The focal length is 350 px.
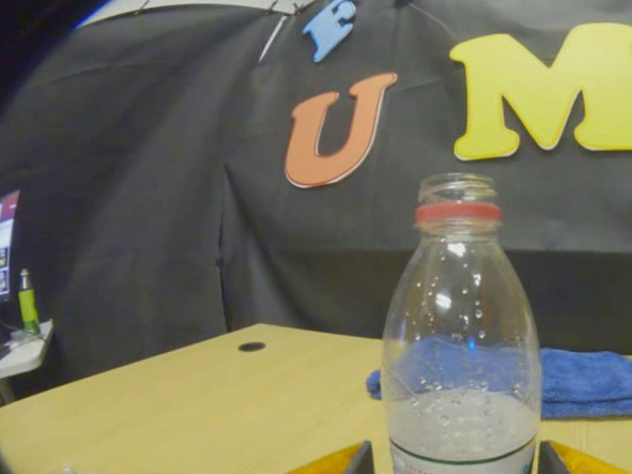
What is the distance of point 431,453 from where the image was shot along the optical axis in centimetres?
8.3

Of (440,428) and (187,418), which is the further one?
(187,418)

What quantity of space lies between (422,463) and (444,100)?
25.21 inches

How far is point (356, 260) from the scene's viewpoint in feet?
2.14

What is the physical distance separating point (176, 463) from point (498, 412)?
0.30 meters

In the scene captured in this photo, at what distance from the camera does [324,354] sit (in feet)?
1.73

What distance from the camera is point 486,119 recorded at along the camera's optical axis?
1.670 ft

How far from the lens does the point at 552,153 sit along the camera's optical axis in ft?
1.37

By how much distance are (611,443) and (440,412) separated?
0.24m

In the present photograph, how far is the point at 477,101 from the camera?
0.53 m

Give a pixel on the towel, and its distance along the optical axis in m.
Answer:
(592, 383), 0.237 m

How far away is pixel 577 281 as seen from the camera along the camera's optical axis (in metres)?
0.38

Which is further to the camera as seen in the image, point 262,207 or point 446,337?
point 262,207

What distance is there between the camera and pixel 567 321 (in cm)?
38.6

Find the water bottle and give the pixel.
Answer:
[460, 378]

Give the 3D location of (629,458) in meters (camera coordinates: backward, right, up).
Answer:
(-0.130, 0.222, -0.180)

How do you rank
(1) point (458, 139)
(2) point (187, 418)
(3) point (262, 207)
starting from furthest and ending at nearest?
(3) point (262, 207), (1) point (458, 139), (2) point (187, 418)

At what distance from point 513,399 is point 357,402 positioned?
0.947 ft

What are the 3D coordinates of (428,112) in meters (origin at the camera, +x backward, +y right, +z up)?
(-0.596, 0.178, 0.267)
